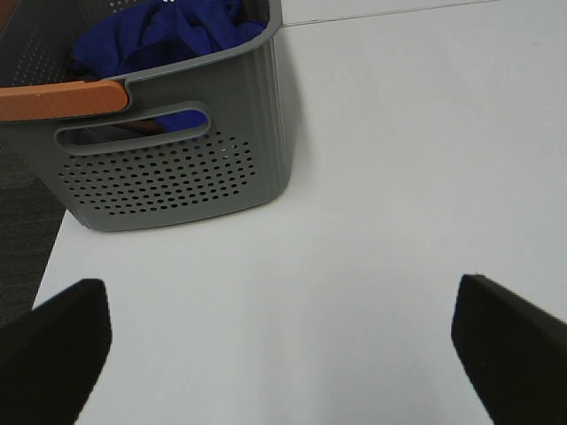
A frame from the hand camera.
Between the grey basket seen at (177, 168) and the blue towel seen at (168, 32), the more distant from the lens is the blue towel.
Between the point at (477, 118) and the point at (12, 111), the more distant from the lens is the point at (477, 118).
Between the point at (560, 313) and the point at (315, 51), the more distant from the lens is the point at (315, 51).
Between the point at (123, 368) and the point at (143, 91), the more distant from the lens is the point at (123, 368).
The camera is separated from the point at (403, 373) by thirty-four centimetres.
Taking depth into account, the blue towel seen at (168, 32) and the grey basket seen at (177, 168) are twenty-three centimetres apart.
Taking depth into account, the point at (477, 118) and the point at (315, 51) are twenty-five centimetres apart.
